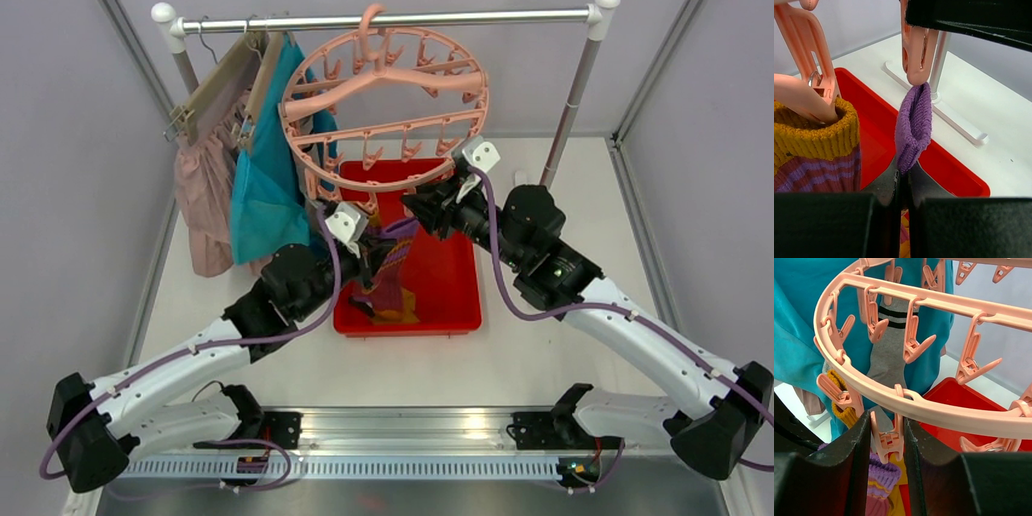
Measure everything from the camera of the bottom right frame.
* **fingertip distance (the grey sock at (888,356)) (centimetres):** 27.8
